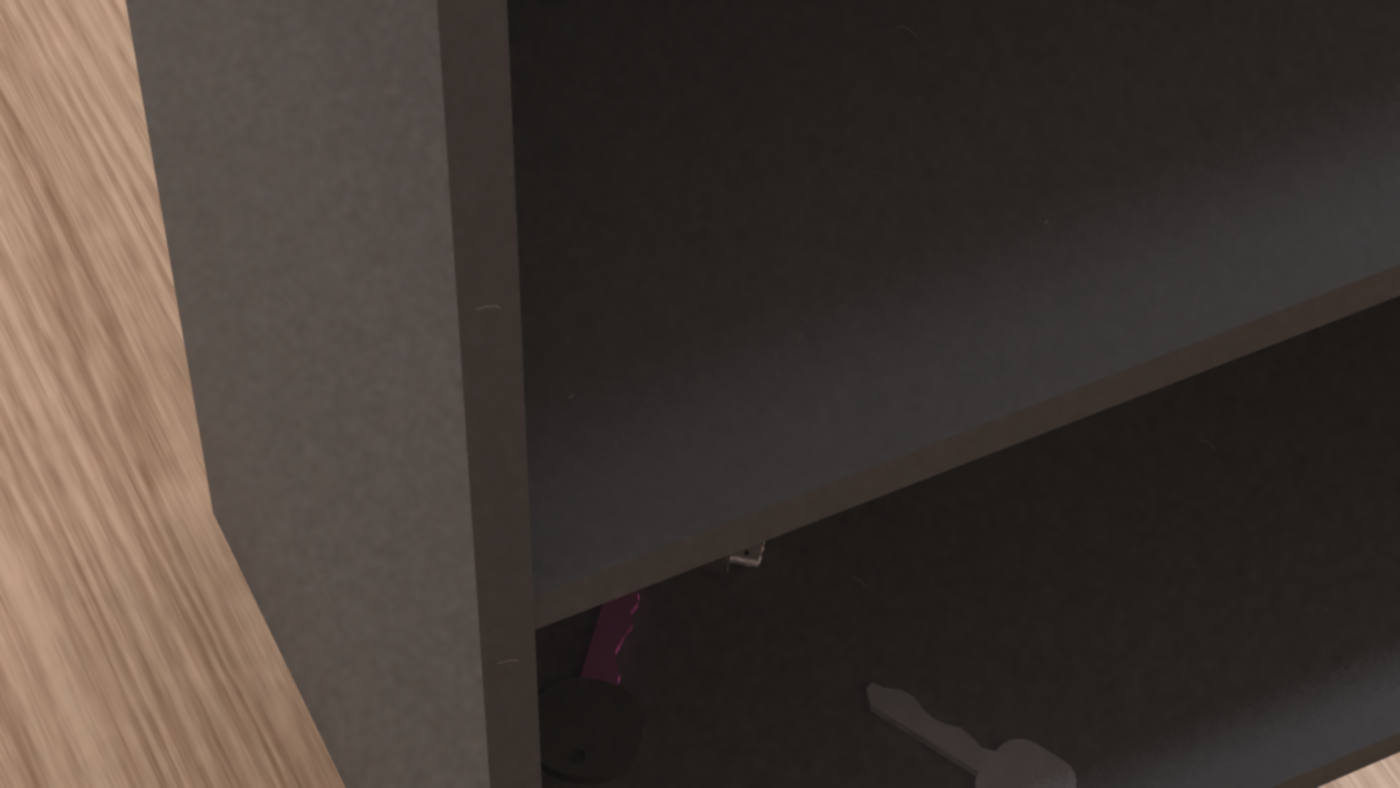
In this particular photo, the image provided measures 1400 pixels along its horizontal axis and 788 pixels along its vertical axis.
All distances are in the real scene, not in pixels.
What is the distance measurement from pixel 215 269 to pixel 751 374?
139mm

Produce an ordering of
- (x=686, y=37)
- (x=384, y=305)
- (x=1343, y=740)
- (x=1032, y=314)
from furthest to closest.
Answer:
(x=1343, y=740) → (x=686, y=37) → (x=1032, y=314) → (x=384, y=305)

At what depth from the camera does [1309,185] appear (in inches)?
23.79

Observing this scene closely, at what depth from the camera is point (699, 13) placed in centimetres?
62.8

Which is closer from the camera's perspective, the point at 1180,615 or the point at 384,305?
the point at 384,305

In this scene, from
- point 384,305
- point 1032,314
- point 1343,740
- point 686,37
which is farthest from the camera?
point 1343,740

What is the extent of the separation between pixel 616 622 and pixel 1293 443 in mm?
167

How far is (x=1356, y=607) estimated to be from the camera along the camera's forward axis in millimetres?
766

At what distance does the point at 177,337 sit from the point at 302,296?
0.782ft

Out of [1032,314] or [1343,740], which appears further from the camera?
[1343,740]

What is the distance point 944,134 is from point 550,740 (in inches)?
7.56

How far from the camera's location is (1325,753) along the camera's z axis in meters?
0.74

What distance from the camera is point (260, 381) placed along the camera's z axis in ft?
2.17

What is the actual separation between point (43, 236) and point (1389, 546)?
13.22 inches

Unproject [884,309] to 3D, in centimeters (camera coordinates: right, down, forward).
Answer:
(3.2, -1.5, 58.5)

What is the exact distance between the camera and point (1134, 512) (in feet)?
2.56

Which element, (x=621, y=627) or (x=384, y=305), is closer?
(x=384, y=305)

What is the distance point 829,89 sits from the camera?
2.025 ft

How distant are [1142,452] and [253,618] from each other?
210 millimetres

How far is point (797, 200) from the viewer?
0.60 meters

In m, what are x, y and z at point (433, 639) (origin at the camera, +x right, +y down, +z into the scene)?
(-0.046, 0.043, 0.587)

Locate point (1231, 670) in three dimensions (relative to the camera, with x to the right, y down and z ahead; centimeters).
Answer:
(11.9, 6.2, 75.5)

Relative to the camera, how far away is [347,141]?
1.679 ft
